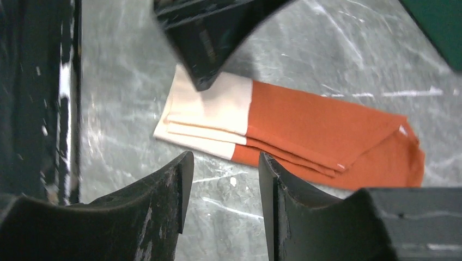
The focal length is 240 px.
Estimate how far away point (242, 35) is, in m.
0.166
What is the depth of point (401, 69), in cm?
30.5
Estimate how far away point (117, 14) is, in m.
0.234
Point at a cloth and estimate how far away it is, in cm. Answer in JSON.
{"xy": [344, 144], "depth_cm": 25.2}
